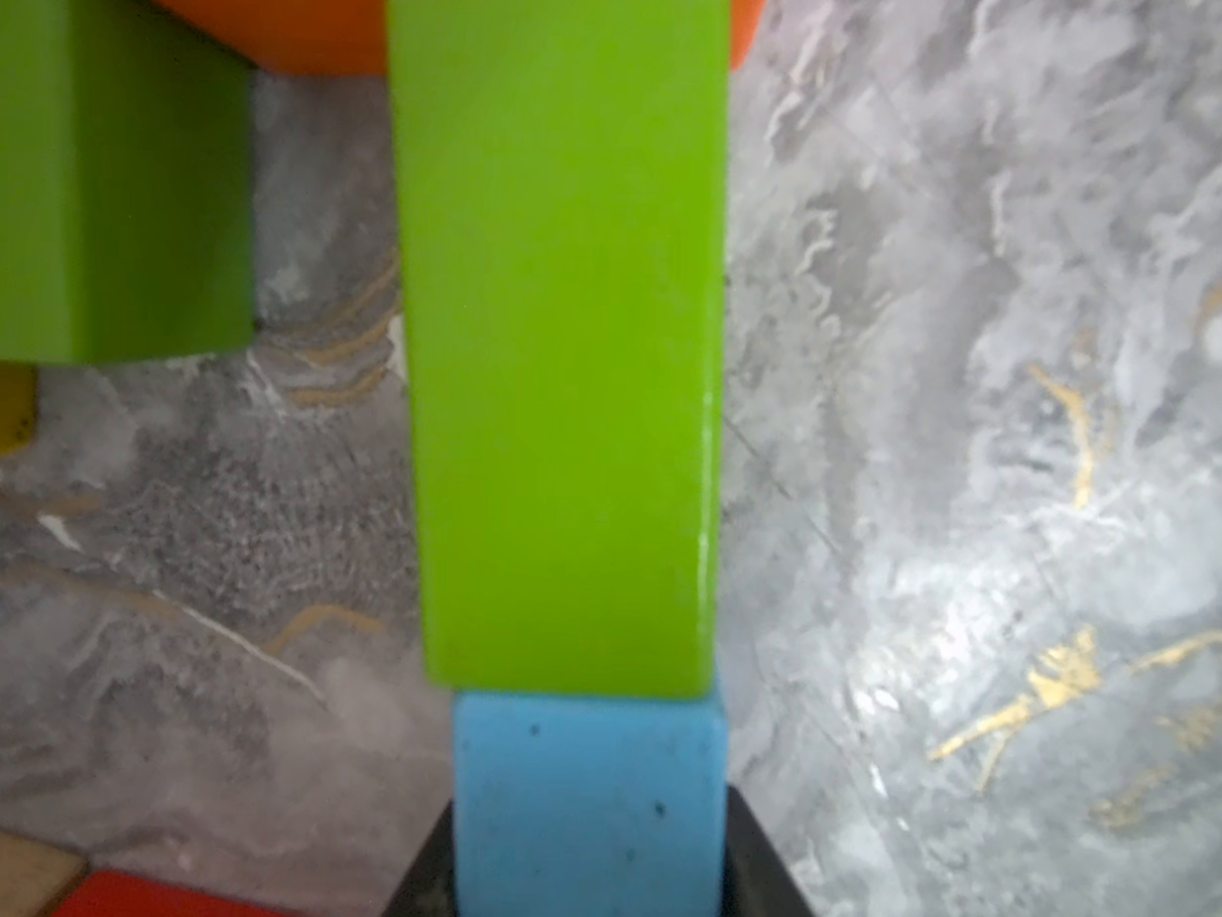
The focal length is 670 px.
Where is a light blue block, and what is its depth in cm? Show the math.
Pixel: (587, 782)
Opposite edges: (455, 854), (722, 854)
Apparent size = 722 - 455 = 267 px
Actual size ~ 2.8 cm
Distance from the camera = focal length * actual size / apparent size = 670 * 2.8 / 267 = 7.0 cm
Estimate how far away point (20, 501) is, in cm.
9.7
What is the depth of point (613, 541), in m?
0.06
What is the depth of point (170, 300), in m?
0.07
